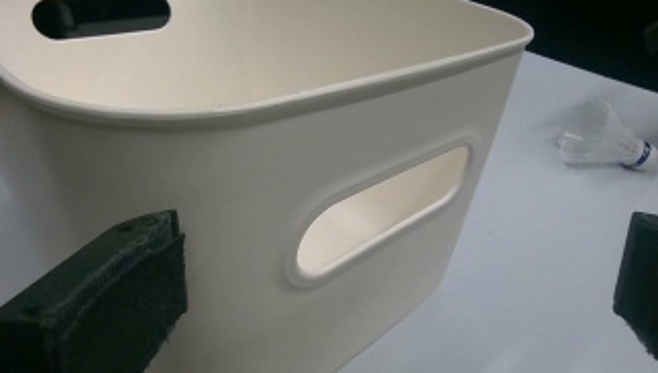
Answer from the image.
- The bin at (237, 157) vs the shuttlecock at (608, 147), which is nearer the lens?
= bin
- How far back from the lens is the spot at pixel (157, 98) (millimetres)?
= 342
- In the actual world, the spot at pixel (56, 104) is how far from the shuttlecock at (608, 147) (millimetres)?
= 446
